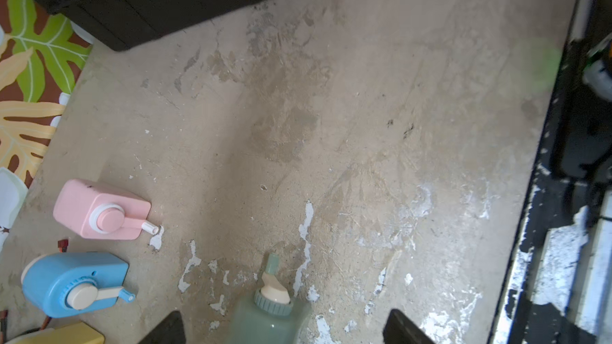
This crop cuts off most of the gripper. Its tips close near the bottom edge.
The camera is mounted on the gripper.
the green pencil sharpener distance from fingertips (centimetres) ... 9.6
axial distance tip to the tray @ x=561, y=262 (centimetres) ... 8.8
left or right from the gripper to the tray ... right
